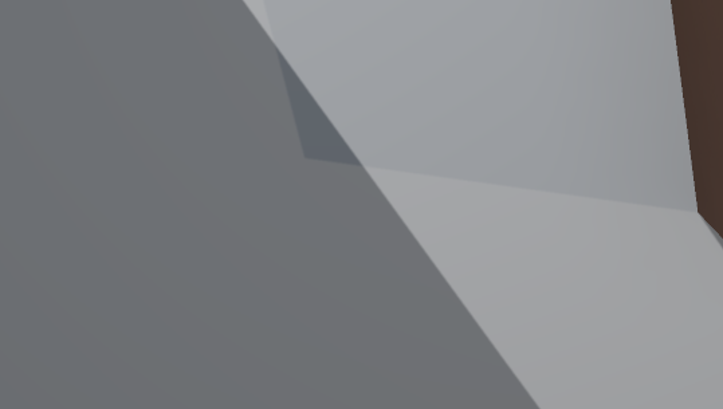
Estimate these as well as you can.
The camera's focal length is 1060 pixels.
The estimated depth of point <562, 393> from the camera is 31 cm.
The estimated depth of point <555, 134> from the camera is 29 cm.
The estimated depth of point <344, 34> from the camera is 28 cm.
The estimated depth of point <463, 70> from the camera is 28 cm.
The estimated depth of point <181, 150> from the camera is 28 cm.
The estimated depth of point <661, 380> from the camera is 31 cm.
